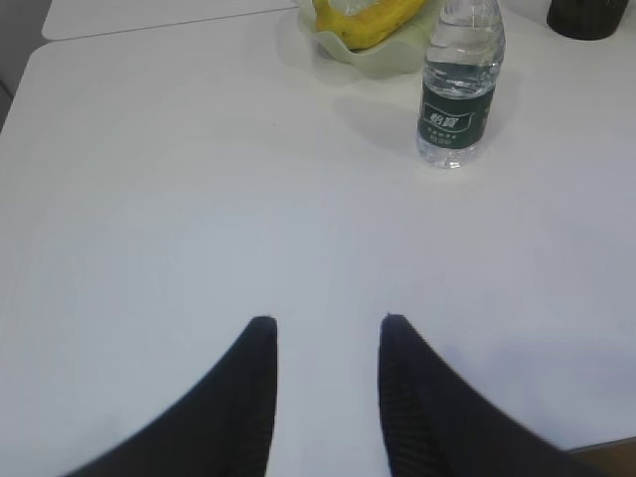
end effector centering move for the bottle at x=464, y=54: Right 4 in, then up 2 in.
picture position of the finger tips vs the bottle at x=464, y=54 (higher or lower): Lower.
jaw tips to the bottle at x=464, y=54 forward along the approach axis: 11 in.
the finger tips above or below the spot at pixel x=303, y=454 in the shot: Above.
